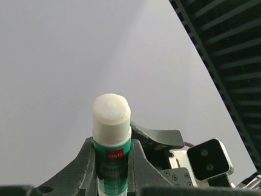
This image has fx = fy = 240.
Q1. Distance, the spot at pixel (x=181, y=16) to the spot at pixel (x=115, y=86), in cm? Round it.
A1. Roughly 229 centimeters

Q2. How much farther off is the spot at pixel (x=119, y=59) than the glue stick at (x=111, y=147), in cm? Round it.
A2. Roughly 68 centimeters

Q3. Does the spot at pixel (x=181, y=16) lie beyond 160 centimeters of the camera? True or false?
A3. True

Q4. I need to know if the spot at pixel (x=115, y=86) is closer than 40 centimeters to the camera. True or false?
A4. False

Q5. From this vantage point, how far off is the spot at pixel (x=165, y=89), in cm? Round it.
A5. Roughly 83 centimeters

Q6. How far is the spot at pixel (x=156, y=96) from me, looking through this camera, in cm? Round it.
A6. Roughly 82 centimeters

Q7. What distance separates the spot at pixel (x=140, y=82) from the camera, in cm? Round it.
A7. Roughly 81 centimeters

